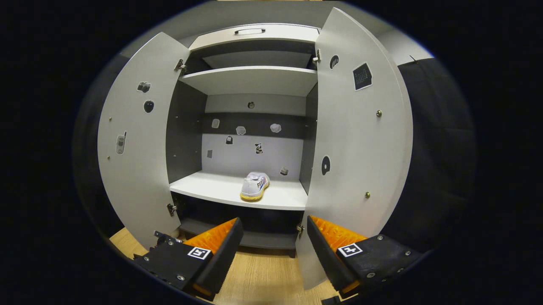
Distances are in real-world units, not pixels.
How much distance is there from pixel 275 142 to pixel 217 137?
0.280m

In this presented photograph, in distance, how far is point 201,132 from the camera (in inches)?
23.40

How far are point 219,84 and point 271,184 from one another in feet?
1.708

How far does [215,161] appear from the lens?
631 mm

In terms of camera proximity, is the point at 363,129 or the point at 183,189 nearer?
the point at 363,129

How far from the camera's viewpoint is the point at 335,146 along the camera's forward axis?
0.729ft

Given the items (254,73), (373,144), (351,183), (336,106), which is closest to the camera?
(373,144)

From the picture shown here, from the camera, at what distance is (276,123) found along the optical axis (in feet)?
1.967

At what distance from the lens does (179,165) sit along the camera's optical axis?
0.461 m

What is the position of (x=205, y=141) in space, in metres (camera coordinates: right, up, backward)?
(-0.337, 0.083, -0.613)

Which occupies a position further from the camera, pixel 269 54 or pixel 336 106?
pixel 269 54

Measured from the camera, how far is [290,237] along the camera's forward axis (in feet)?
1.519

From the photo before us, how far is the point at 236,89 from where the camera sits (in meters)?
0.518

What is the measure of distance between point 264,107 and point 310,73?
297 millimetres

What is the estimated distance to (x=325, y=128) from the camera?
274 millimetres

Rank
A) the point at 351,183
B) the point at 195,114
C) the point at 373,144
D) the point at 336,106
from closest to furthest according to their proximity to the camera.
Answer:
the point at 373,144, the point at 351,183, the point at 336,106, the point at 195,114

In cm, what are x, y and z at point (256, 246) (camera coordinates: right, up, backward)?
(-6.0, -39.4, -40.5)

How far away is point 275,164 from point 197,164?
389 mm

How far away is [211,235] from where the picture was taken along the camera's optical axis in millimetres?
94

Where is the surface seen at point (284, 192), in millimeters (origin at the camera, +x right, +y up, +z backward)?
(43, -150, -469)

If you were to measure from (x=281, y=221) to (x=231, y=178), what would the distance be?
0.327 meters

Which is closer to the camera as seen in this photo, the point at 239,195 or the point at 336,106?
the point at 336,106

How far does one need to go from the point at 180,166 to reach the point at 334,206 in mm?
561
